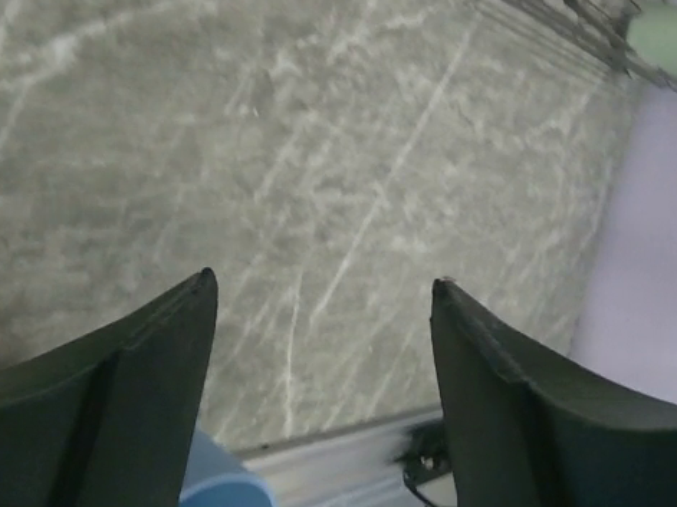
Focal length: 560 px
Report the depth value at pixel (621,108). Answer: It's 708 millimeters away.
how far is pixel (462,364) from pixel (634,30) in real life Answer: That's roughly 640 millimeters.
Please compare pixel (262,157) and pixel (634,30) and say which is nearer to the camera. Answer: That would be pixel (262,157).
Let me know the depth of pixel (378,384). Answer: Pixel (378,384) sits about 537 millimeters away.
